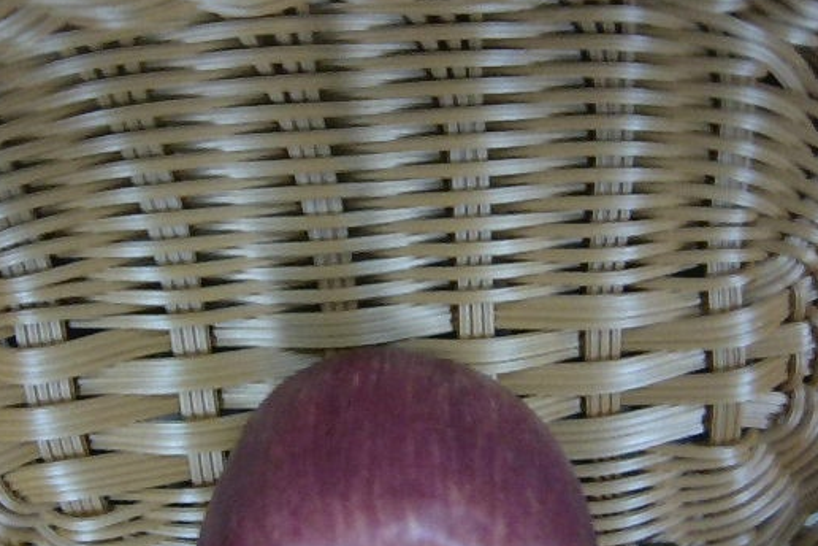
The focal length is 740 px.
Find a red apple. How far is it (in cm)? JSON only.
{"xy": [397, 530], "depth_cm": 11.2}
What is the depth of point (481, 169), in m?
0.154
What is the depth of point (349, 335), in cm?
16.3
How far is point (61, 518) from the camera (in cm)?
17.8
